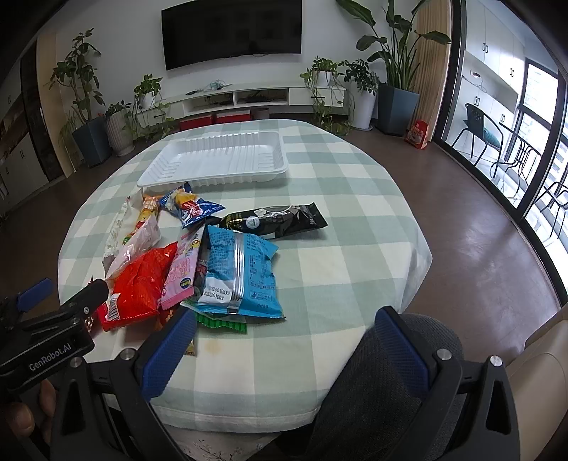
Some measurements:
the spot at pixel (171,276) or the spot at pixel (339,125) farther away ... The spot at pixel (339,125)
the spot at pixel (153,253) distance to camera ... 20.8 centimeters
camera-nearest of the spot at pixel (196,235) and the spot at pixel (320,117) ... The spot at pixel (196,235)
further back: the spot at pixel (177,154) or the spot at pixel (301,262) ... The spot at pixel (177,154)
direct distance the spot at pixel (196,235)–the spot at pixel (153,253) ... 5.6 centimeters
